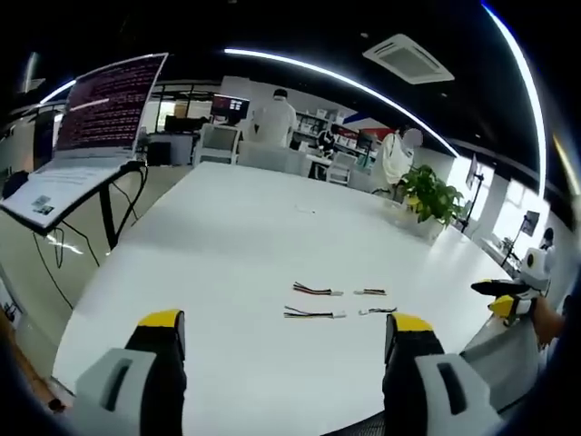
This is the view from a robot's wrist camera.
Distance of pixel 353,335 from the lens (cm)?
24.3 centimetres.

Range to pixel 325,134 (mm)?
It's 4275 millimetres away.

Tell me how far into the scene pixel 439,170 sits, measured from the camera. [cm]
Pixel 439,170 sits about 443.3 centimetres away.

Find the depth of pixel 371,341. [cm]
23.3 centimetres from the camera.

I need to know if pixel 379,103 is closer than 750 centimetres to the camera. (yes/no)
yes

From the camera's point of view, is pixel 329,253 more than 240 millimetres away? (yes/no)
yes

